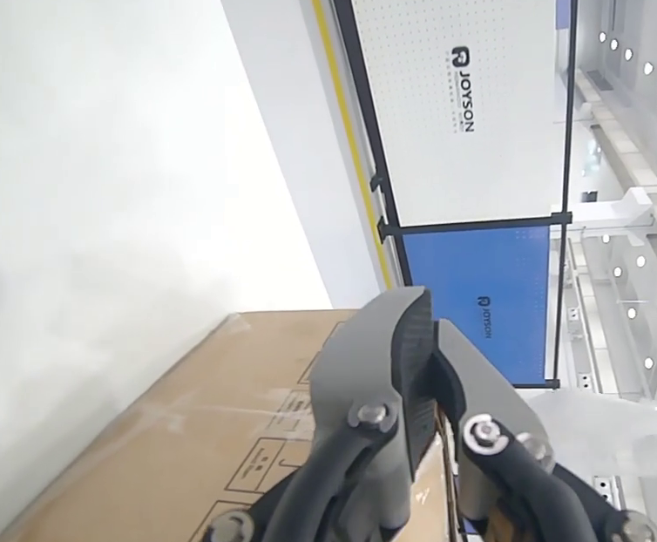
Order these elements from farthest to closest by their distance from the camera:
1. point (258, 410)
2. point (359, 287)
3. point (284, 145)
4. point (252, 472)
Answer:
point (359, 287) → point (284, 145) → point (258, 410) → point (252, 472)

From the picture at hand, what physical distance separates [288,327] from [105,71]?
0.191m

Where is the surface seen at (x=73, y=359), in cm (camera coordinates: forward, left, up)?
(25.8, 13.9, -5.0)

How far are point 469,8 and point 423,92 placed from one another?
414 millimetres

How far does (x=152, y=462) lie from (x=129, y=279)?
0.392 ft

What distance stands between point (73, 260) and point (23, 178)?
4.6 centimetres

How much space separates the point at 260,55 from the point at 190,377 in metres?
1.537

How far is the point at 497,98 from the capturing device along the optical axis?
2.035 m

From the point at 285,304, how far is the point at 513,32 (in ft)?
6.578

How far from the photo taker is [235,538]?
73mm

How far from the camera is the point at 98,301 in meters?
0.274

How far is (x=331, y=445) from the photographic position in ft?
0.264

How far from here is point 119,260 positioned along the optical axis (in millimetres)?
291

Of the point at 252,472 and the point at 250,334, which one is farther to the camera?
the point at 250,334

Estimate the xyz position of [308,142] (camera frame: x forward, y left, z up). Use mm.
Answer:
(1884, 74, 537)

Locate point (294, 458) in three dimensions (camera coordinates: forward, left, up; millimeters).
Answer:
(199, 17, -90)

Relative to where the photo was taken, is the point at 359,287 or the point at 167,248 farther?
the point at 359,287

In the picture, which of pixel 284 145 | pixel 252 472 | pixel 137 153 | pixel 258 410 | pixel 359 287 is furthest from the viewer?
pixel 359 287

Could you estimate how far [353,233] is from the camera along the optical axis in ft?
7.477

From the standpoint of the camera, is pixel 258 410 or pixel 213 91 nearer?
pixel 258 410

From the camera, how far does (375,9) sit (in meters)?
2.037

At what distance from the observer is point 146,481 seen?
21.4cm

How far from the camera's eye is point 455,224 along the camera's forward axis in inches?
98.10
